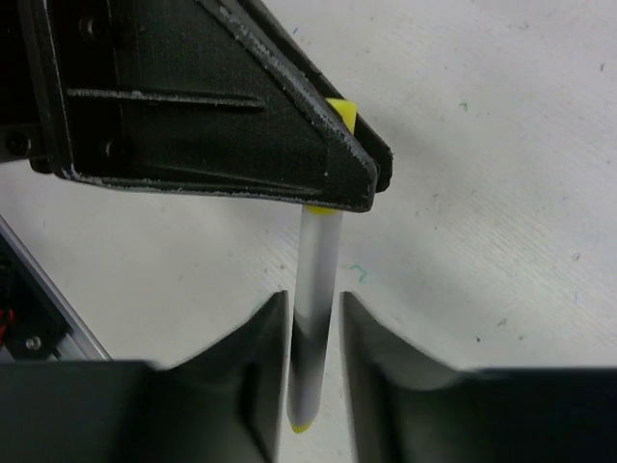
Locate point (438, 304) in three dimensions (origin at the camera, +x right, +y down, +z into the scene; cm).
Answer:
(8.9, 4.9, 27.8)

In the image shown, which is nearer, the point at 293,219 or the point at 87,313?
the point at 293,219

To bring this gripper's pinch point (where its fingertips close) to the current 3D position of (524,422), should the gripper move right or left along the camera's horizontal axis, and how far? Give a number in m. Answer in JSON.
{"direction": "right", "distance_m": 0.019}

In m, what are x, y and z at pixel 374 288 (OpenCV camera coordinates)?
(0.045, 0.040, 0.293)

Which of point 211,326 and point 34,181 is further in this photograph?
point 34,181

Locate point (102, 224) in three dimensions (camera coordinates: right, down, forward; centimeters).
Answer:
(-21.8, -1.4, 38.4)

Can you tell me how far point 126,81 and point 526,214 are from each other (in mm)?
256

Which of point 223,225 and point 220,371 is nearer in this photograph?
point 220,371

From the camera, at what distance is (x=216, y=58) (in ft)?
0.306

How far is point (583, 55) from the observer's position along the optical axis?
0.257 meters

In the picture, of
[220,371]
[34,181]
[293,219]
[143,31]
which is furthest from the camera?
[34,181]

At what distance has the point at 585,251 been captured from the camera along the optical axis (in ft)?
0.820

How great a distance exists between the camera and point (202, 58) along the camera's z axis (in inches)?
3.70

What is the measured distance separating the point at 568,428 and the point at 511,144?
0.277m

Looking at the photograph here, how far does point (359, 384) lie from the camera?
0.084 metres

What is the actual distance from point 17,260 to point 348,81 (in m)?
0.399

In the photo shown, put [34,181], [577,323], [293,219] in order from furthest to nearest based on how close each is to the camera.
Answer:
[34,181] > [293,219] > [577,323]

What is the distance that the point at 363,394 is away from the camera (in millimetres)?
76

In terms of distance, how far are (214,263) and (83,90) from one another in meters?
0.253

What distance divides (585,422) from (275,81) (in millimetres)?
86

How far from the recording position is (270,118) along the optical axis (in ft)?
0.312

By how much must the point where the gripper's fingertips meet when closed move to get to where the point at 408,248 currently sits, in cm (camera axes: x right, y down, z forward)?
(7.1, -1.0, 13.7)

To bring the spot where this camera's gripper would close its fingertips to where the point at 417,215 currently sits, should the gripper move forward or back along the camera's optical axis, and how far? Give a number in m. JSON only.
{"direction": "forward", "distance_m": 0.137}

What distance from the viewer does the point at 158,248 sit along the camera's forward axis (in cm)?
36.0

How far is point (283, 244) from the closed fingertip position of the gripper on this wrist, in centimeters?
17.2

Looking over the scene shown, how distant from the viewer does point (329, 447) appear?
29.7cm

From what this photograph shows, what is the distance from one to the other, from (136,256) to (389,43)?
29.9 cm
